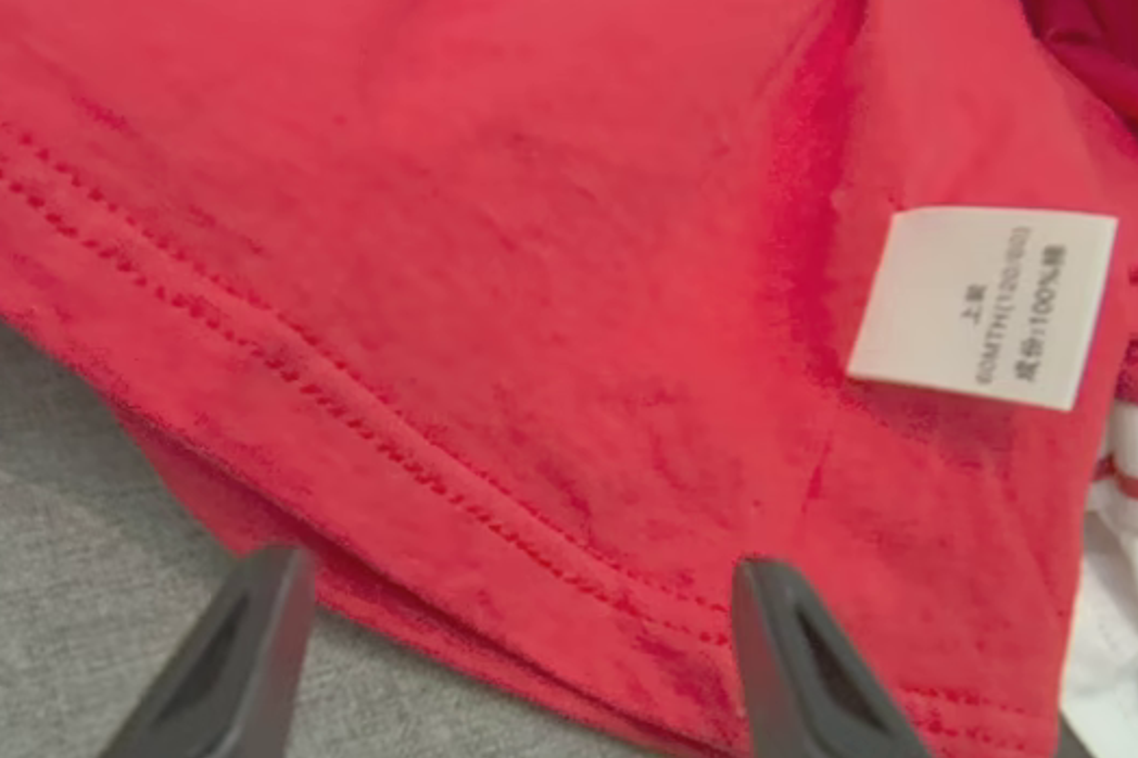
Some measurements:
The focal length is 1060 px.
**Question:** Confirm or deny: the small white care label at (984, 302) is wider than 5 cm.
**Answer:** no

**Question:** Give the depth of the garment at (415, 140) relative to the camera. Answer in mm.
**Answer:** I'd estimate 124 mm.

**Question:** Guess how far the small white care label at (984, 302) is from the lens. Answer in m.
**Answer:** I'd say 0.138 m.

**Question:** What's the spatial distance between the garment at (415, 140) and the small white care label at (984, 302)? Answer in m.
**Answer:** Roughly 0.077 m in a straight line.

